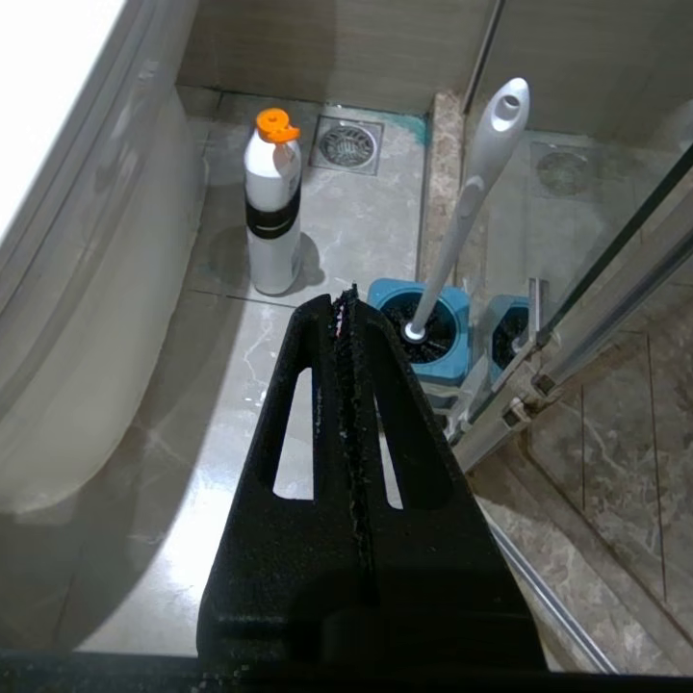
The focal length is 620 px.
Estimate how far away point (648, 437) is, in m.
0.69
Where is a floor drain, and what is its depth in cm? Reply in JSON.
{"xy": [346, 138], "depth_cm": 90.7}
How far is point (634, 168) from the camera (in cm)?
29.7
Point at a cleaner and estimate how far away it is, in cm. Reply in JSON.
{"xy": [274, 155], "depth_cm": 58.2}
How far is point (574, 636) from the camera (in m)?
0.58
